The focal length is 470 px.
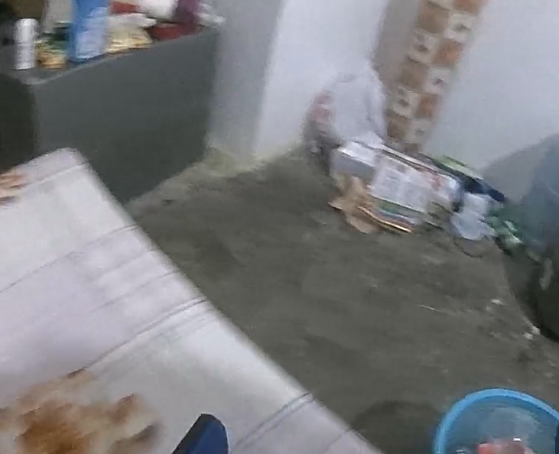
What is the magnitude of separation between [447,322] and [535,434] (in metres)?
0.438

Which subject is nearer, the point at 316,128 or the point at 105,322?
the point at 105,322

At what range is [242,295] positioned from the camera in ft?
3.299

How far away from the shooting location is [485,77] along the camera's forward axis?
1.389m

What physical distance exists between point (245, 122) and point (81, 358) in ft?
3.864

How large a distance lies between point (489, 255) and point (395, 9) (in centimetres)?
89.9

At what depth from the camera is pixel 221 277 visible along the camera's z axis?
1039 millimetres

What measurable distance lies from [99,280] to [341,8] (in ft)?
4.113

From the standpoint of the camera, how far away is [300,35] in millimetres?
1273

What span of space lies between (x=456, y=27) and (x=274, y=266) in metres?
0.902

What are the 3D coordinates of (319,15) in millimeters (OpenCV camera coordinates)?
(85, -618, 1274)

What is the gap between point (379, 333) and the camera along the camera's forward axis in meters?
0.959

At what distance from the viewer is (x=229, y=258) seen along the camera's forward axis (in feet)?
3.583

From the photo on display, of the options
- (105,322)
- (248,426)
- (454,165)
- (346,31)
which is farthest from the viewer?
(454,165)

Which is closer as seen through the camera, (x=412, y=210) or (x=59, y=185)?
(x=59, y=185)

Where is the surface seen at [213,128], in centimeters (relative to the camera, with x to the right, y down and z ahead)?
(-21.5, -31.0, 146.1)

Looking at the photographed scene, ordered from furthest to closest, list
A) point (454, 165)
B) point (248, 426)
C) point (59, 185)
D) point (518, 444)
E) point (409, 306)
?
point (454, 165) > point (409, 306) > point (518, 444) > point (59, 185) > point (248, 426)

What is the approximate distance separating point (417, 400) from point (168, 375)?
692mm

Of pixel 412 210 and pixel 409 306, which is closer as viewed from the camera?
pixel 409 306

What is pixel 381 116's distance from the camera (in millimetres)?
1508

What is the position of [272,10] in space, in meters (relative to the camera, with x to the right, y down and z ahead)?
(-0.046, -0.584, 1.179)

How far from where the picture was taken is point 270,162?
1.458 metres

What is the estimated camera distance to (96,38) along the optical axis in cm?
88.7
